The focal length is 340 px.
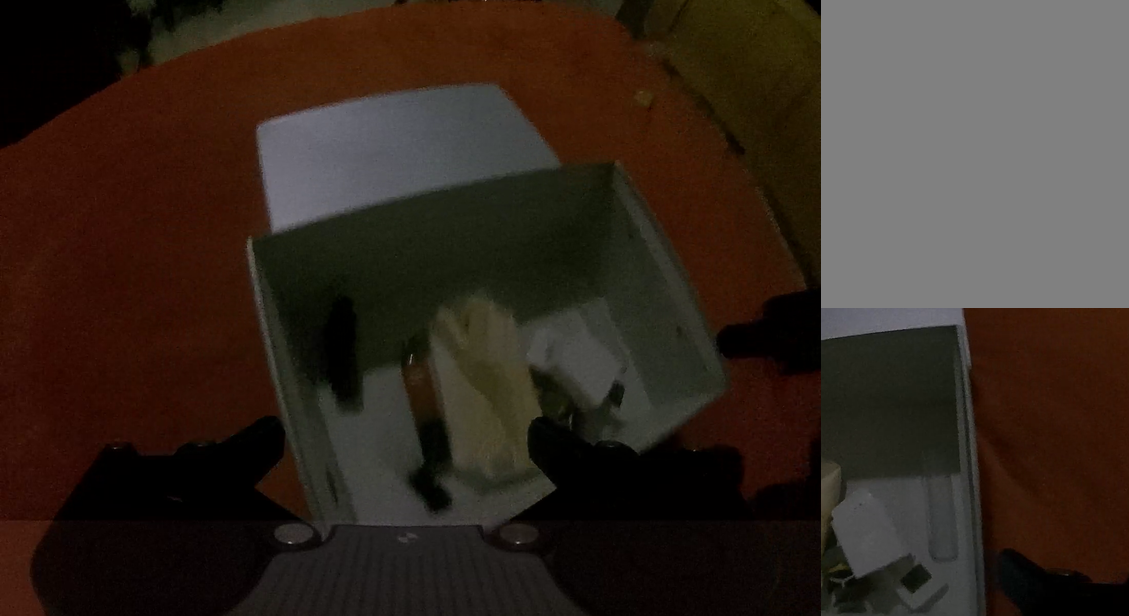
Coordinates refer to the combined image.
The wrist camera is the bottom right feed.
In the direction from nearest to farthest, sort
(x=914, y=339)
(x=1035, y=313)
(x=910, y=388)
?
(x=914, y=339)
(x=910, y=388)
(x=1035, y=313)

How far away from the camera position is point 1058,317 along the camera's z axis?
44.1 cm

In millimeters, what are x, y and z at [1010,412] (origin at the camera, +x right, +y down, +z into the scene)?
(42, -56, 392)

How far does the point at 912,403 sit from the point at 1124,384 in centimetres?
27.3

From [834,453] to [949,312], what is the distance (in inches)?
8.67

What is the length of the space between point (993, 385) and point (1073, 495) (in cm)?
15.6

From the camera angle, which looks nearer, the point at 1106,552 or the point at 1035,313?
the point at 1106,552

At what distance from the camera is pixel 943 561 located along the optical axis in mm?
337

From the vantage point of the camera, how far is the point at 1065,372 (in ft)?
1.355

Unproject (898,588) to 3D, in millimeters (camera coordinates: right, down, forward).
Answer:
(-71, 123, 311)

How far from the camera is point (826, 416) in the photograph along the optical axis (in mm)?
372

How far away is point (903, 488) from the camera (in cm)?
35.6

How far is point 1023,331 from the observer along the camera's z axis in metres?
0.429

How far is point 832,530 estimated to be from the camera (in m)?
0.326

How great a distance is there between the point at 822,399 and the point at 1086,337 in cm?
34.7

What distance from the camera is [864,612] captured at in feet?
1.029

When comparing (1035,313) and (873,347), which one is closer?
(873,347)
